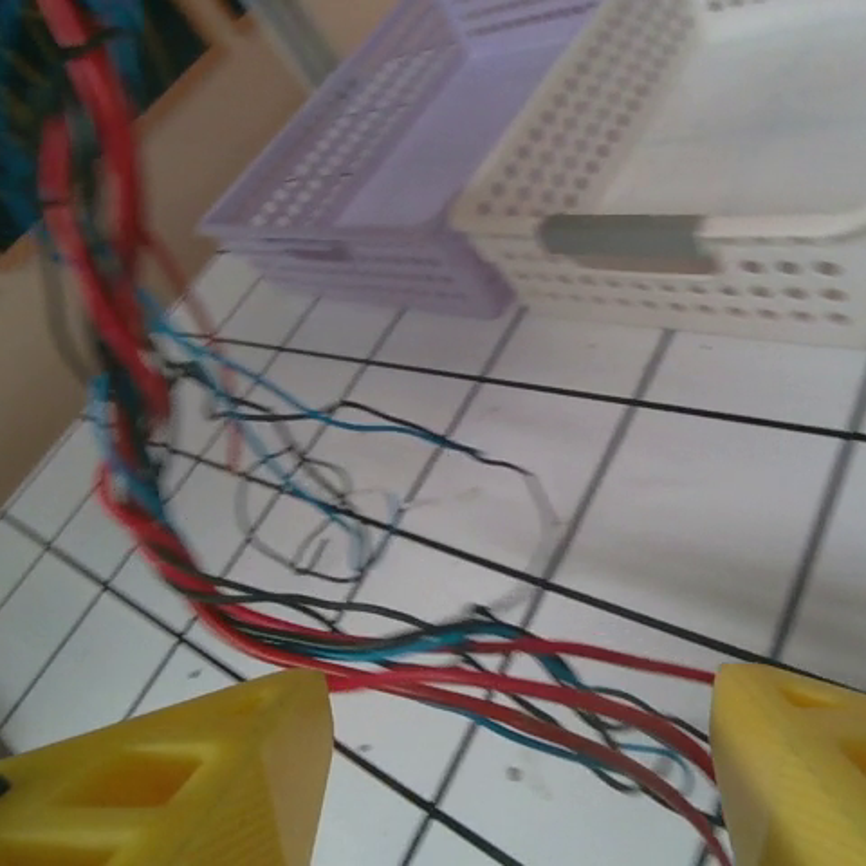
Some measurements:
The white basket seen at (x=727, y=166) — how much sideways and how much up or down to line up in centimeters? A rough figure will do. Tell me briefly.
Correction is 13 centimeters to the right and 3 centimeters up.
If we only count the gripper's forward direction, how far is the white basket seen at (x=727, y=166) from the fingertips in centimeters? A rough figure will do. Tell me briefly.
About 37 centimeters.
